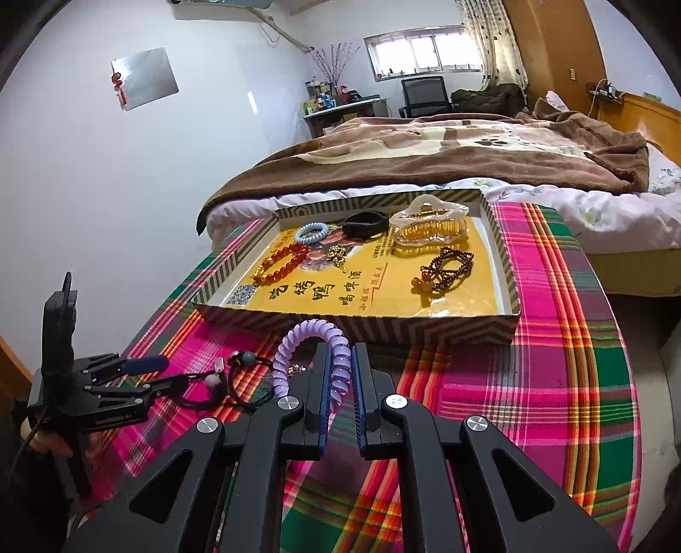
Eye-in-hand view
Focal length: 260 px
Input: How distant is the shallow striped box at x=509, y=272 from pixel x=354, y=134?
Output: 109.6 cm
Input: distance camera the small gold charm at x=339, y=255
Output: 30.8 cm
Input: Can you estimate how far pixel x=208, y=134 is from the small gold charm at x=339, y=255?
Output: 161.8 cm
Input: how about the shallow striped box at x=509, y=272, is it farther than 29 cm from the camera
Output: no
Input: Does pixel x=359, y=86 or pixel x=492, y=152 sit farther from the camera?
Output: pixel x=359, y=86
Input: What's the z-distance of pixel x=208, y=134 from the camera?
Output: 133.0 cm
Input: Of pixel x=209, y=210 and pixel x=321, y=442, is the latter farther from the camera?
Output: no
